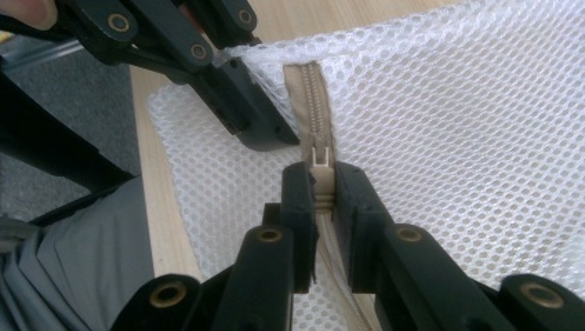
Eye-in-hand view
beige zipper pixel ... [313, 97]
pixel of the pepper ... Not in this picture.
